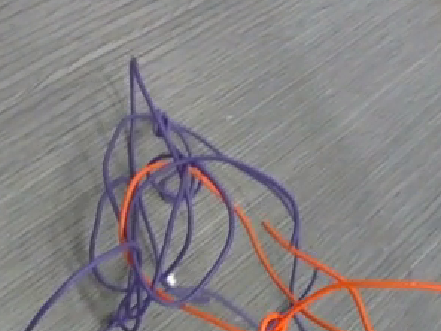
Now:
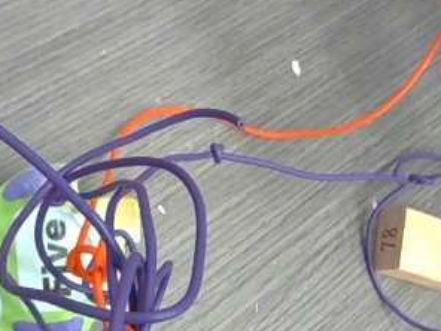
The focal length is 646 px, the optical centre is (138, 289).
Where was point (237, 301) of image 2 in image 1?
out of view
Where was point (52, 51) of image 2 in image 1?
out of view
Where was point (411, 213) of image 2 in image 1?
out of view
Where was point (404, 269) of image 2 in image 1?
out of view
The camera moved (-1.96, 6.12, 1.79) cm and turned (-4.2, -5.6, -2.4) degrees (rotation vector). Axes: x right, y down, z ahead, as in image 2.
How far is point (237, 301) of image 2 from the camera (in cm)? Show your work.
Match in image 1: out of view, so can't triangulate
Estimated depth ~ 22.6 cm
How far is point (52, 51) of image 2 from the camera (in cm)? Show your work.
Match in image 1: out of view, so can't triangulate
Estimated depth ~ 20.0 cm
